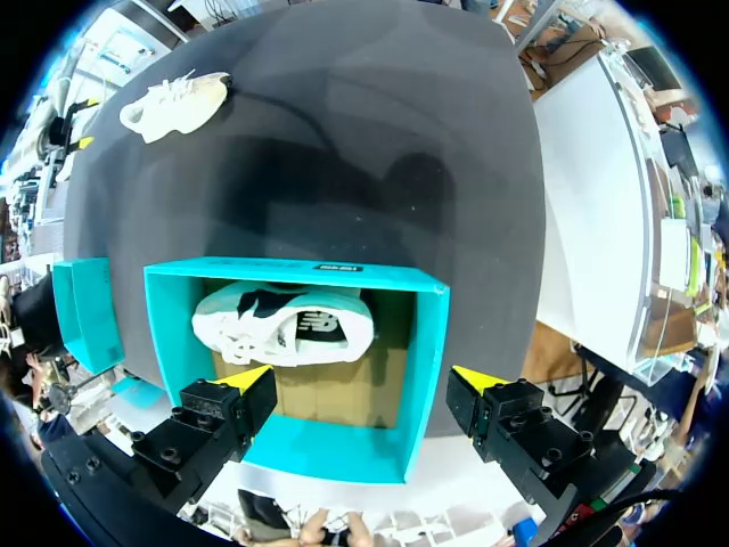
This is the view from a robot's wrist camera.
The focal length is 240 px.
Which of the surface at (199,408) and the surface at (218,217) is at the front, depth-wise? surface at (199,408)
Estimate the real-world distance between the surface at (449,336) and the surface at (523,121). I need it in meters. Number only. 0.423
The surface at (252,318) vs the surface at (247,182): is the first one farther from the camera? No.
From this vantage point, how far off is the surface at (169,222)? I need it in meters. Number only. 0.352
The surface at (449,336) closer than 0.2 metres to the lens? No.
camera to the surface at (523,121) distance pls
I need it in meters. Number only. 0.302
